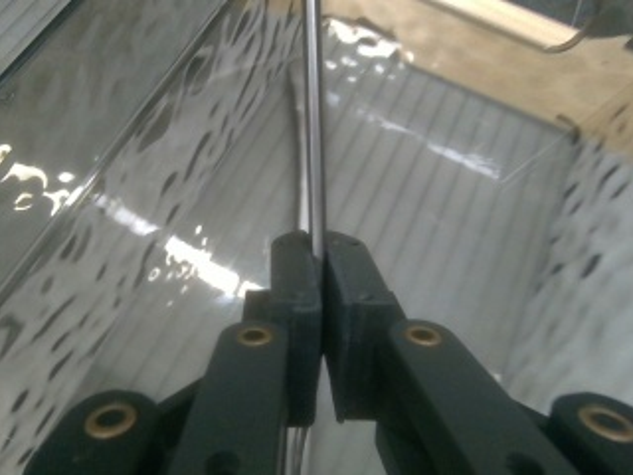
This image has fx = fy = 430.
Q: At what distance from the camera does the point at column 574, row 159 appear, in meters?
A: The camera is 0.222 m from the point at column 574, row 159.
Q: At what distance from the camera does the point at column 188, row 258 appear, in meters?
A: The camera is 0.179 m from the point at column 188, row 258.
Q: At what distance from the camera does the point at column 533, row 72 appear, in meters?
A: The camera is 0.215 m from the point at column 533, row 72.
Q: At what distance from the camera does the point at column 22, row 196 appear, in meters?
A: The camera is 0.137 m from the point at column 22, row 196.
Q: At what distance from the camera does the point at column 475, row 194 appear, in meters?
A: The camera is 0.210 m from the point at column 475, row 194.
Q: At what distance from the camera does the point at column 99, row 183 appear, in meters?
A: The camera is 0.111 m from the point at column 99, row 183.
